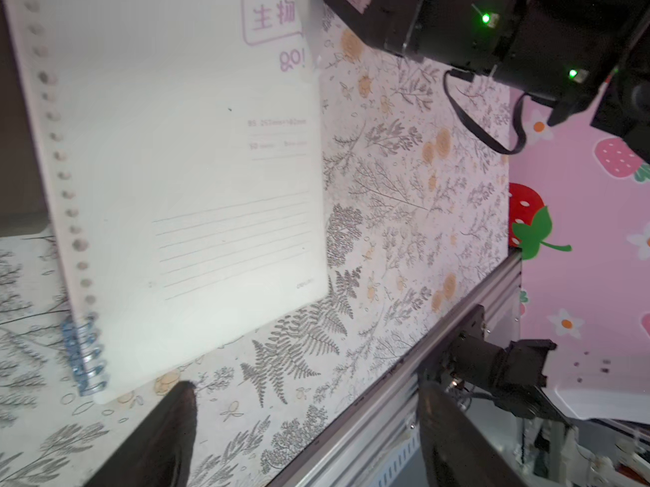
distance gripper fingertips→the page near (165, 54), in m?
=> 0.201 metres
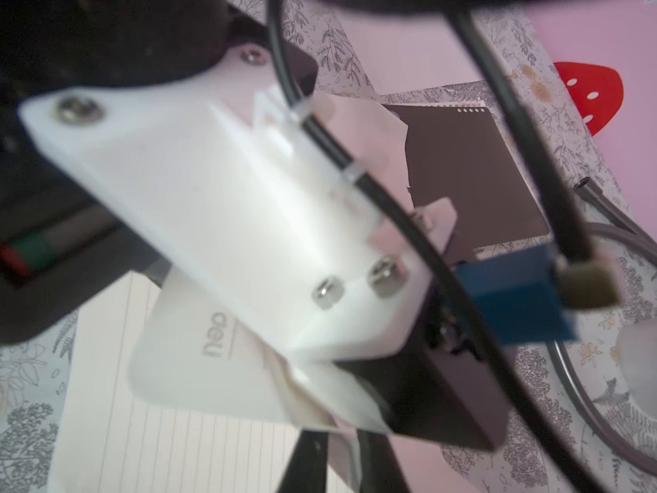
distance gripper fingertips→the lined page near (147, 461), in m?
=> 0.184 metres
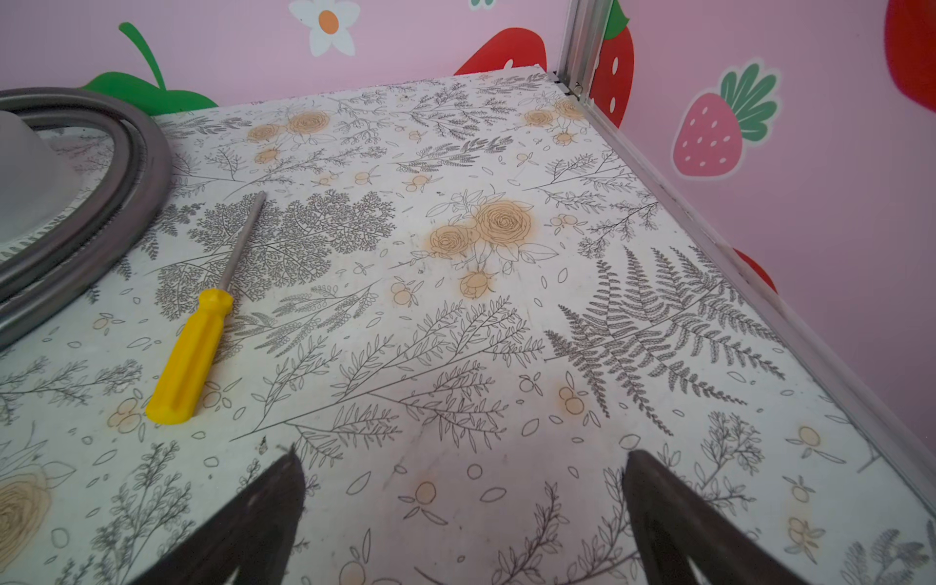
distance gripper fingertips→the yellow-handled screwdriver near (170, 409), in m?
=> 0.154 metres
